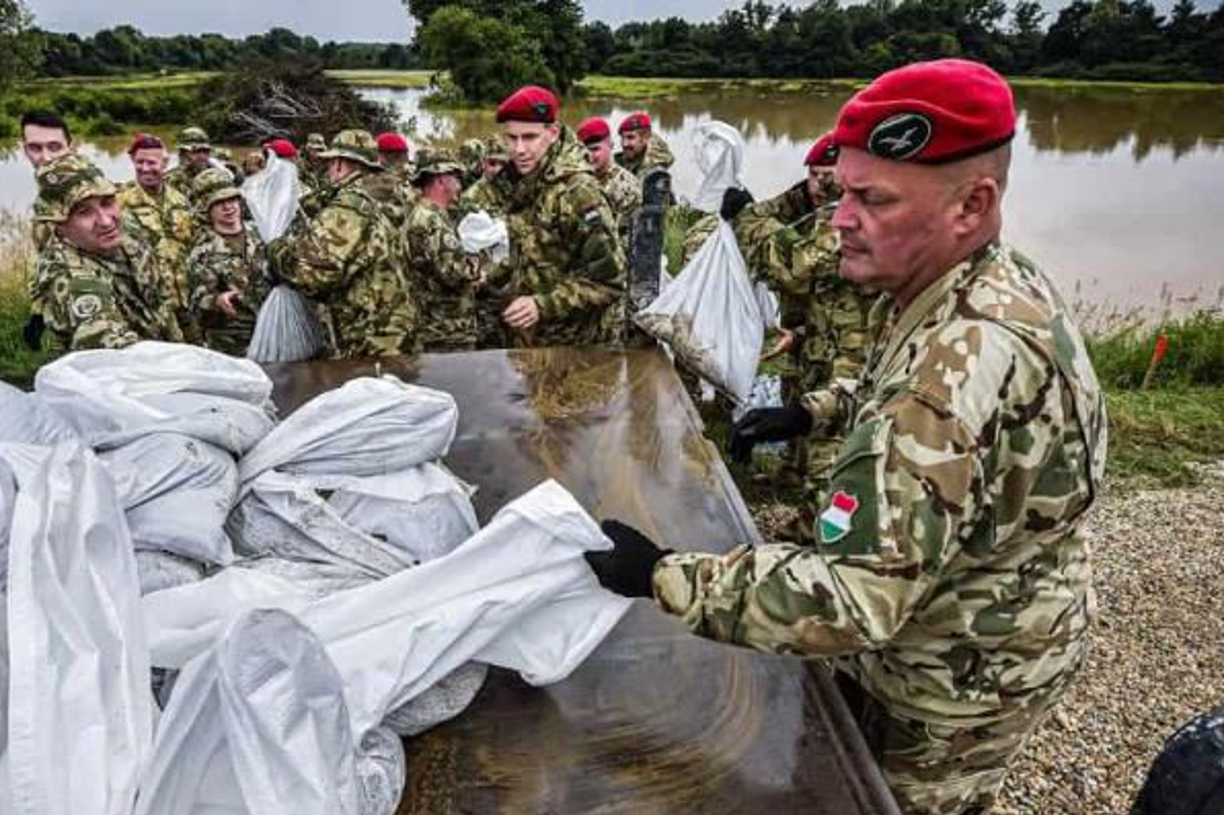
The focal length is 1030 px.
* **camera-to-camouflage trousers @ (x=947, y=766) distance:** 1.69 m.
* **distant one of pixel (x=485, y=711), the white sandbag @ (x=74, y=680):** Pixel (x=485, y=711).
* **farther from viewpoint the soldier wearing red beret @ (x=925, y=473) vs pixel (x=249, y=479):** Pixel (x=249, y=479).
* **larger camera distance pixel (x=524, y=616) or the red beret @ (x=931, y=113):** Pixel (x=524, y=616).
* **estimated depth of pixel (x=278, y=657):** 1.18 m.
